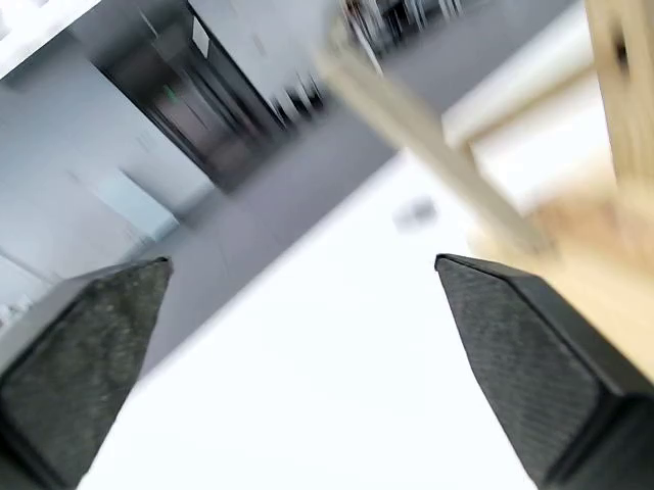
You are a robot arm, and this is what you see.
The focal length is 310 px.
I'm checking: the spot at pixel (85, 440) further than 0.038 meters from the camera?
yes

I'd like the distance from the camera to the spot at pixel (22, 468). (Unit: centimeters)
Estimated at 4.8 centimeters.

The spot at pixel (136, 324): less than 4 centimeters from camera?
no

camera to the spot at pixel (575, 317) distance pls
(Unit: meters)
Roughly 0.055 meters from the viewpoint.

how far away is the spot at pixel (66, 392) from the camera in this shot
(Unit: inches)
Looks like 2.2 inches.

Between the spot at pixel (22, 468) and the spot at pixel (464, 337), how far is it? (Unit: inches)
Looks like 3.8 inches.

